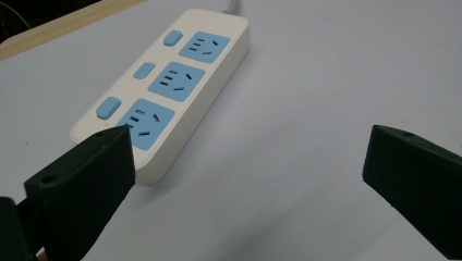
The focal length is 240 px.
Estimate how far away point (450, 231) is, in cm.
6.5
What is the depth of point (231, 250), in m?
0.138
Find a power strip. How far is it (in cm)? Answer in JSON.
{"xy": [159, 99], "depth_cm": 16.9}
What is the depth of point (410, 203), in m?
0.075
